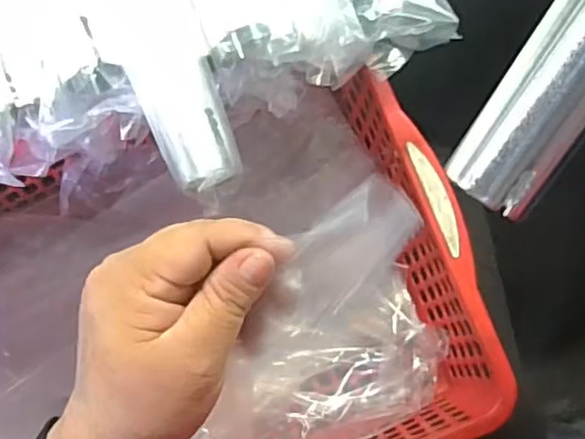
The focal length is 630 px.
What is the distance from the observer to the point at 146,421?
0.232 metres

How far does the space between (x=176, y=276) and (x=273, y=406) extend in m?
0.213

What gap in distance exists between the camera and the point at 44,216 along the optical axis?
438 mm

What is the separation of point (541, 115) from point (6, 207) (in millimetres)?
368

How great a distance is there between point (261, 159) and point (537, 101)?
0.865 ft

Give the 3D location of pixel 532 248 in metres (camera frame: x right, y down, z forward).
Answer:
(0.313, 0.045, 0.830)

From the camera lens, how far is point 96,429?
23.5 cm

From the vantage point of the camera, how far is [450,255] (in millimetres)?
354

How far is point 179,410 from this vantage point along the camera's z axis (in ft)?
0.771

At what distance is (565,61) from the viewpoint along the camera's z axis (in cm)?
18.1

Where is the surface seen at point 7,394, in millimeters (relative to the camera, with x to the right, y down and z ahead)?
(-196, 121, 413)

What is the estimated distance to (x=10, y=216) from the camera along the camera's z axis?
1.442 feet

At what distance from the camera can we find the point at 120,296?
0.232 m

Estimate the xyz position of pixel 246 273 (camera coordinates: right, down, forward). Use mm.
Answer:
(-18, 23, 247)

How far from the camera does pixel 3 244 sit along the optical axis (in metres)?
0.441
